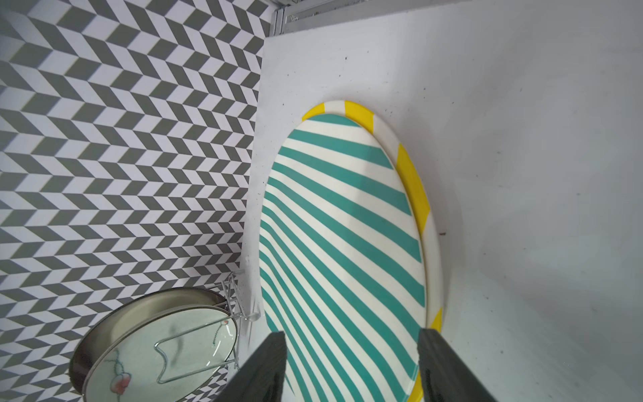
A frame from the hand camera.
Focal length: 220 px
> Does the direction the gripper faces take it within 2.9 cm of the yellow-striped plate located at 414,188?
(a) Yes
(b) No
b
> What lateral offset do the fingertips have to make up to be aligned with the green-and-white striped plate located at 344,226?
Right: 0.6 cm
> For alignment with the green-and-white striped plate located at 344,226, how much vertical motion in the tool frame does the gripper need?
Up: 0.1 cm
> How far must the jaws travel forward to reach the level of the green-and-white striped plate located at 344,226?
(a) 8.1 cm
(b) 24.7 cm
(c) 14.2 cm
(d) 43.1 cm
a
